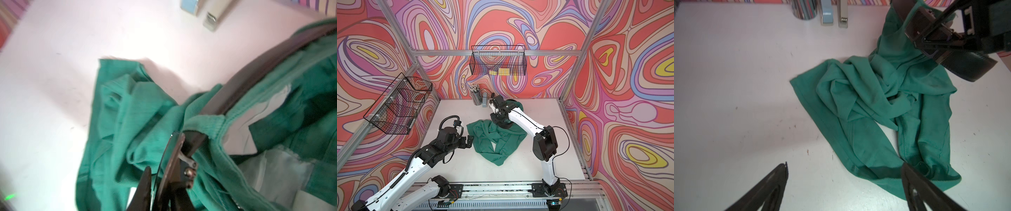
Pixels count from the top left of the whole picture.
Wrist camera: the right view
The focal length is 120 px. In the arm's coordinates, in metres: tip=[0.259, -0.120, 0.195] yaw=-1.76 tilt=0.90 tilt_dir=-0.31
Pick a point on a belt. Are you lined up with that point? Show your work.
Belt: pixel (969, 66)
Going straight down, the gripper lands at: (830, 164)
Error right in the picture ≈ 0.179 m
Error up in the picture ≈ 0.120 m
Picture right, in the arm's axes = (cos(yaw), sin(yaw)) = (cos(-1.76), sin(-1.76)) = (-0.188, -0.982)
Picture up, in the arm's axes = (-sin(yaw), cos(yaw)) = (0.982, -0.188)
Move = error right · picture right + error up · picture up = 0.179 · (-0.188, -0.982) + 0.120 · (0.982, -0.188) = (0.084, -0.198) m
New position = tip + move = (0.259, -0.120) + (0.084, -0.198) = (0.343, -0.318) m
Distance to move = √(0.084² + (-0.198)²) = 0.215 m
Lined up (within 0.02 m)? 0.215 ≥ 0.02, so no
